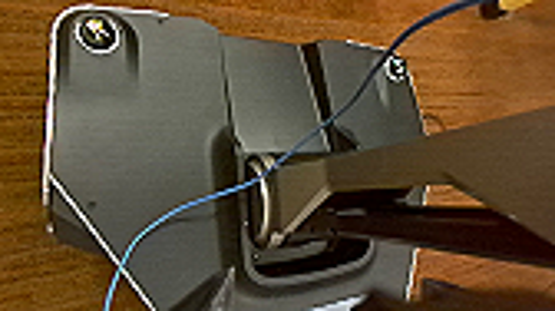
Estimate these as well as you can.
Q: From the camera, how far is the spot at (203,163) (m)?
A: ~0.409 m
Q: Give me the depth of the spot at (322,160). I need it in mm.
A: ~285 mm
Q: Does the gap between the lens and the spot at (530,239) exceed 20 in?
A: No
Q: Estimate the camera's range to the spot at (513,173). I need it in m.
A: ~0.143 m
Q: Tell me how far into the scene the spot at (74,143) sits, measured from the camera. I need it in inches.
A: ~14.4 in
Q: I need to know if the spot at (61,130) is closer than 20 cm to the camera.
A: No
